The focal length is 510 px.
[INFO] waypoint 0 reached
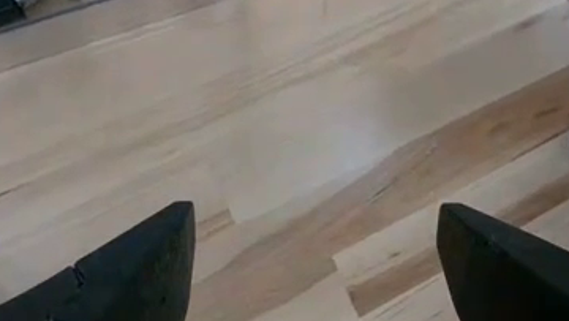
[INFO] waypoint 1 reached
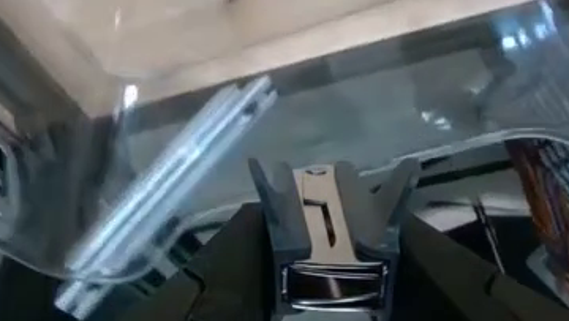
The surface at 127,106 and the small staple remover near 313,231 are 23 centimeters apart.
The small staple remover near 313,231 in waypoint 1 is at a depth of 9 centimeters.
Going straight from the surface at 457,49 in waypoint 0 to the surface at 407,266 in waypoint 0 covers 16 centimeters.
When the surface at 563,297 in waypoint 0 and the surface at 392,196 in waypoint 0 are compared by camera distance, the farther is the surface at 392,196 in waypoint 0.
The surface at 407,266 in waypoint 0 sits 35 centimeters from the camera.
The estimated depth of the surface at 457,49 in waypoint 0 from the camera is 36 centimeters.
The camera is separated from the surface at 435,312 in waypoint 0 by 35 centimeters.
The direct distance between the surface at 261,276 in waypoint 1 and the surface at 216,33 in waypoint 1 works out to 19 centimeters.
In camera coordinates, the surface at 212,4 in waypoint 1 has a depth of 24 centimeters.
